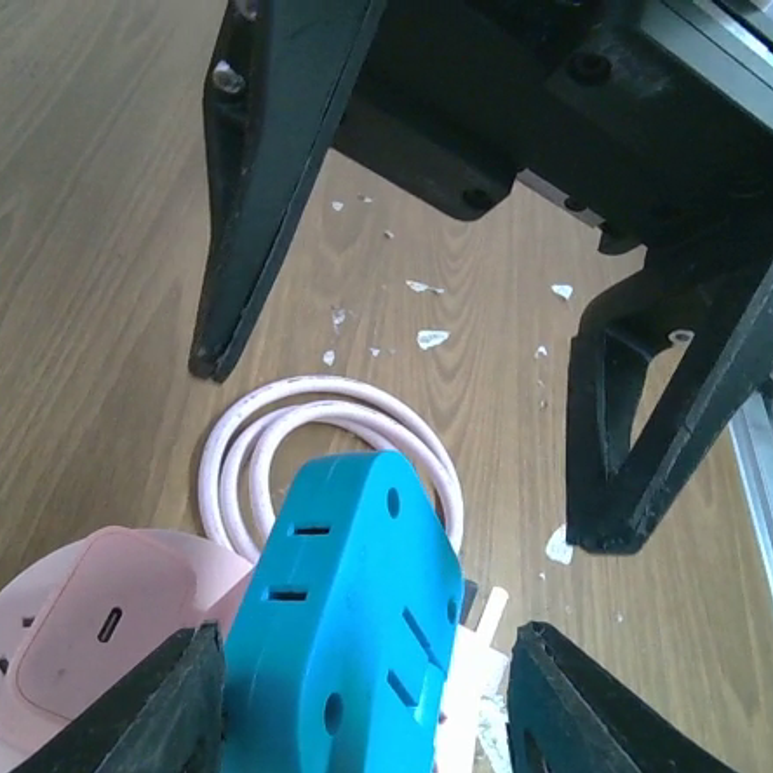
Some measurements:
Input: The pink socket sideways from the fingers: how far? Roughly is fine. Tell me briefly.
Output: Laterally, the pink socket lies away from the gripper tips by 6 centimetres left.
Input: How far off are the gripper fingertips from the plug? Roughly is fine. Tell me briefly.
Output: Distance from the claw tips to the plug is estimated at 1 centimetre.
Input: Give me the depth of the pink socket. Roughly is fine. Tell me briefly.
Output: The camera sees the pink socket at a depth of 14 centimetres.
